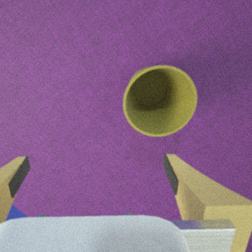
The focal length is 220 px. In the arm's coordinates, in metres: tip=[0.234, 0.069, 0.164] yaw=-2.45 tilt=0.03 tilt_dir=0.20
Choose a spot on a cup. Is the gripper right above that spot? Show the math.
Cup: pixel (160, 100)
Spot straight below the gripper: (106, 93)
Error right in the image ≈ 0.082 m
Error up in the image ≈ -0.009 m
Image right, in the arm's axes = (cos(yaw), sin(yaw)) = (cos(-2.45), sin(-2.45)) = (-0.770, -0.638)
Image up, in the arm's axes = (-sin(yaw), cos(yaw)) = (0.638, -0.770)
Move = error right × image right + error up × image up = 0.082 × (-0.770, -0.638) + (-0.009) × (0.638, -0.770) = (-0.069, -0.045) m
New position = tip + move = (0.234, 0.069) + (-0.069, -0.045) = (0.165, 0.024) m
Distance to move = √((-0.069)² + (-0.045)²) = 0.082 m
Lined up (within 0.02 m)? 0.082 ≥ 0.02, so no
